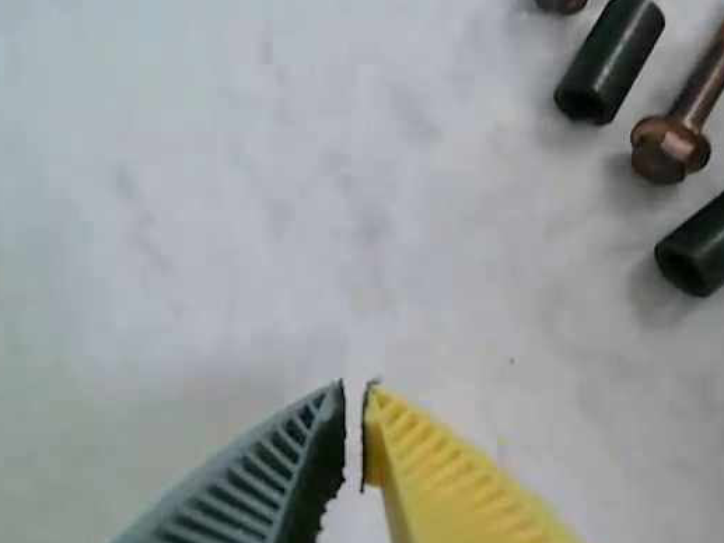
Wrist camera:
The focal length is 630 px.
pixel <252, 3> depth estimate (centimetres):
19.9
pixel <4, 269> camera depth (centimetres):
19.1
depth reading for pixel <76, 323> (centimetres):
18.4
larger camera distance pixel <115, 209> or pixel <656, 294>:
pixel <115, 209>
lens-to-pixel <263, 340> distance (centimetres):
17.6
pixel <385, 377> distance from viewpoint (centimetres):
16.9
